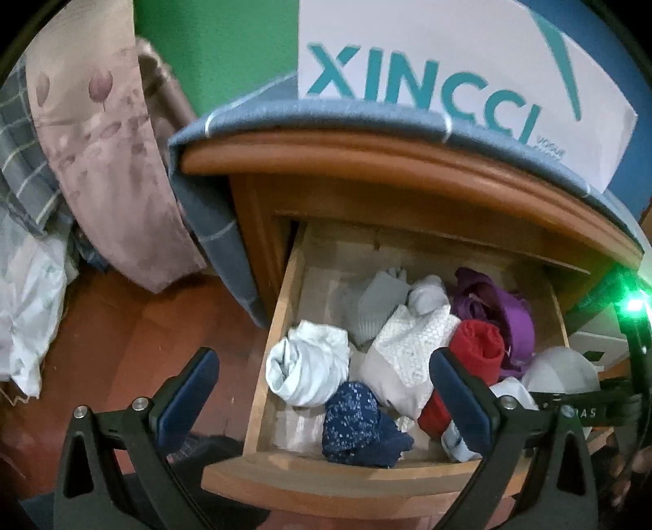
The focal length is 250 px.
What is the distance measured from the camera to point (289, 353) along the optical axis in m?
0.209

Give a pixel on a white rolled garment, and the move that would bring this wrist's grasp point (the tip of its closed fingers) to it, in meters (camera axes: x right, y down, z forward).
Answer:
(305, 367), offset (-0.017, 0.039, 0.073)

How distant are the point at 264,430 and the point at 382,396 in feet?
0.381

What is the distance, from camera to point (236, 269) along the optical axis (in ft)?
0.907

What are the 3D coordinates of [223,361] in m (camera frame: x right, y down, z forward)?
(-0.256, 0.205, 0.574)

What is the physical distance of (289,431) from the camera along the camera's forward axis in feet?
0.811

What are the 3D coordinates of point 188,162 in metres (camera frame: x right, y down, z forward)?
(-0.092, -0.078, 0.138)

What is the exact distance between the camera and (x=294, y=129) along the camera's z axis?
0.125m

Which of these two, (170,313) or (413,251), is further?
(170,313)

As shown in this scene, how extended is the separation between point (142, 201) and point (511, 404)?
65.5 cm

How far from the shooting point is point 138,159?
15.56 inches

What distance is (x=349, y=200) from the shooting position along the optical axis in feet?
0.633

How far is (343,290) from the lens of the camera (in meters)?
0.357

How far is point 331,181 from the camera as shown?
7.05 inches

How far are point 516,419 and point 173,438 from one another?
0.388 ft

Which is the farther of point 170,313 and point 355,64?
point 170,313

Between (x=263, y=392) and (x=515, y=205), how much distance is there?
24.5 cm

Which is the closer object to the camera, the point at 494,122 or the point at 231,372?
the point at 494,122

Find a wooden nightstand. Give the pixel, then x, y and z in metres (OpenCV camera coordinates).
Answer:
(407, 163), at (0.047, -0.066, 0.128)
